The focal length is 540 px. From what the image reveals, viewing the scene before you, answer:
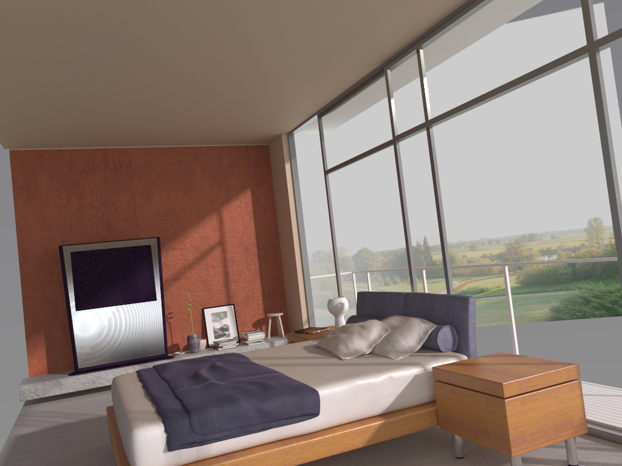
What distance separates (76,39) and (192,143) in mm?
3646

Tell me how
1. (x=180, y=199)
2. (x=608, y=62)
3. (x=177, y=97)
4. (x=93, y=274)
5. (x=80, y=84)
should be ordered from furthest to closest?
(x=608, y=62), (x=180, y=199), (x=93, y=274), (x=177, y=97), (x=80, y=84)

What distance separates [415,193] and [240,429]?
853 inches

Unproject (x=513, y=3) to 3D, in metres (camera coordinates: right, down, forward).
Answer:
(1.61, -1.82, 4.28)

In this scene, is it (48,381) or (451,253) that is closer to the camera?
(48,381)

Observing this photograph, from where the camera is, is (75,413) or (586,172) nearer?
(75,413)

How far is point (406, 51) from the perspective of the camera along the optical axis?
4.94 metres

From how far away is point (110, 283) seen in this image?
6.77 m

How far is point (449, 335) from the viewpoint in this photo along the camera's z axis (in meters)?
3.82

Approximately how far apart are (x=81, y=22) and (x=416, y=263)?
69.5ft

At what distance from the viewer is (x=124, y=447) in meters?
3.00

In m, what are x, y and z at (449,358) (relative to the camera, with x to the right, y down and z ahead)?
(0.93, 0.84, 3.60)

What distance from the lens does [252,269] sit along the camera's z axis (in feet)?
26.1

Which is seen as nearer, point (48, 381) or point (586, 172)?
point (48, 381)

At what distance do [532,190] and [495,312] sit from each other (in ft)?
17.6

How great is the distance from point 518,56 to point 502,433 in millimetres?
23000

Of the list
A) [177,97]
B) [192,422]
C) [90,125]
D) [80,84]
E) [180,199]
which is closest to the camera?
[192,422]

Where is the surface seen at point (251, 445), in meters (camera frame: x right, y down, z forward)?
(-0.34, 1.19, 3.02)

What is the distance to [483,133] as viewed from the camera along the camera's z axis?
23105 millimetres

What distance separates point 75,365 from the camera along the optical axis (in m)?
6.50

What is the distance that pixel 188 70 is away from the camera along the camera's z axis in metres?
4.88

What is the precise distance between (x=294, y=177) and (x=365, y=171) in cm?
1718

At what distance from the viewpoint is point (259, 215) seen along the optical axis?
8.07m
